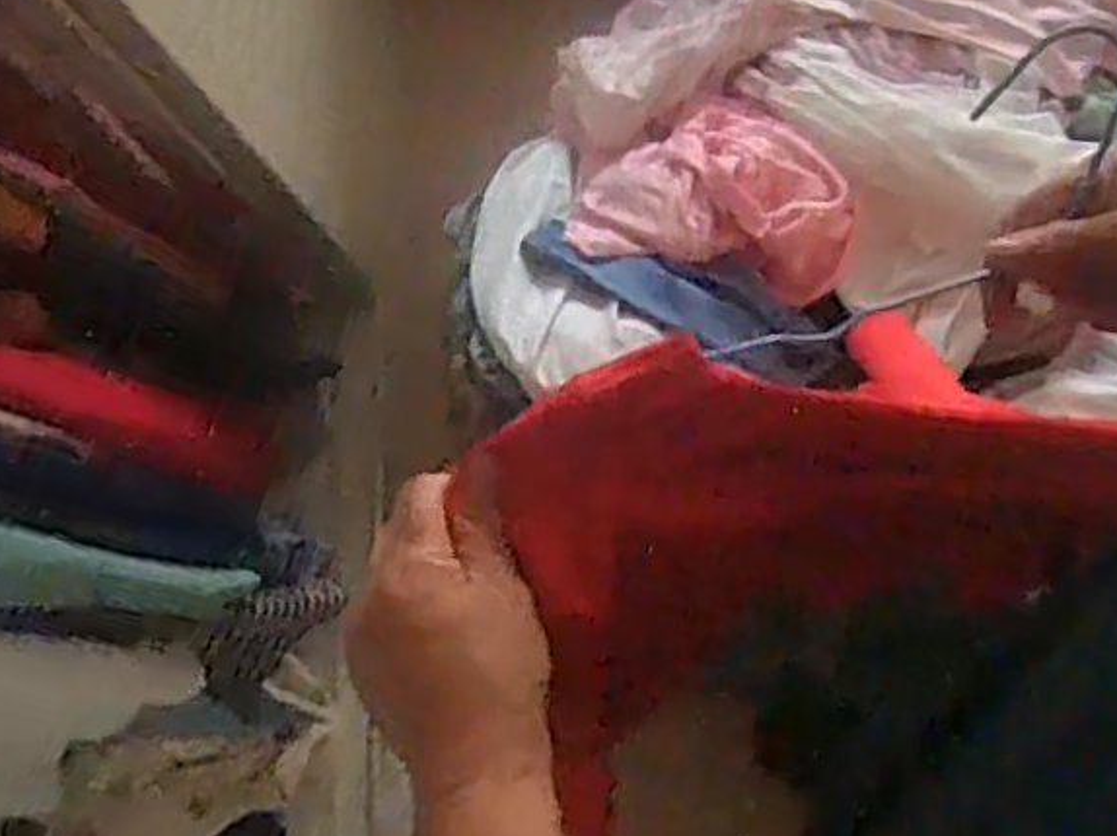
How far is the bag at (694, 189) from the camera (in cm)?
94.3
